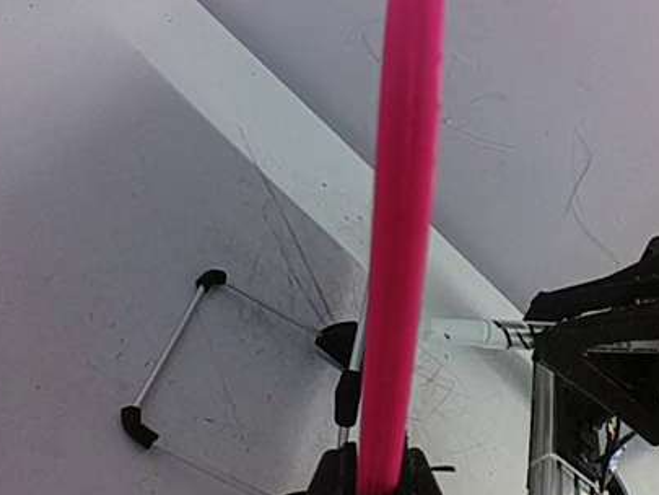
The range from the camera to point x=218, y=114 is 0.566m.
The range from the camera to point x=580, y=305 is 0.190m.
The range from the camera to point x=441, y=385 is 0.511m.
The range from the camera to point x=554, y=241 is 0.706m.
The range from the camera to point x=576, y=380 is 0.185m.
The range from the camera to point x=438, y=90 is 0.058m.
